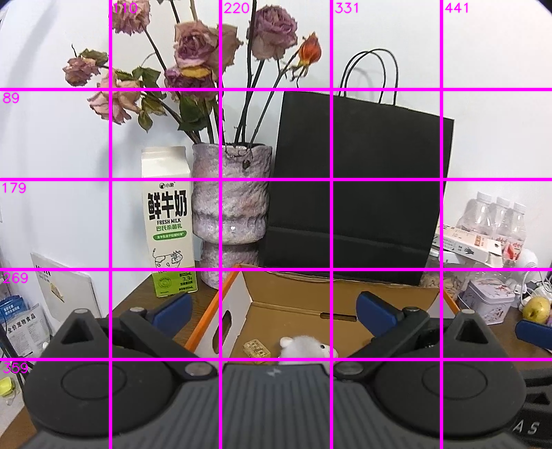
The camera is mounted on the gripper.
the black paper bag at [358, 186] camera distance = 0.339 meters
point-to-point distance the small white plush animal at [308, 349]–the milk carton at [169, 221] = 0.254 meters
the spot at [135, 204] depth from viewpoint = 0.529 meters
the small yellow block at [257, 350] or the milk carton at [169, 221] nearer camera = the small yellow block
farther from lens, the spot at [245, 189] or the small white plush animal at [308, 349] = the spot at [245, 189]
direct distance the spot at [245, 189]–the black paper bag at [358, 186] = 0.158 meters
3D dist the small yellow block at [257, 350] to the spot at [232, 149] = 0.262 meters
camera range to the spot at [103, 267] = 0.611 meters
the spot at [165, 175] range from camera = 0.330 meters
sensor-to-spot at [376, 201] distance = 0.339 meters
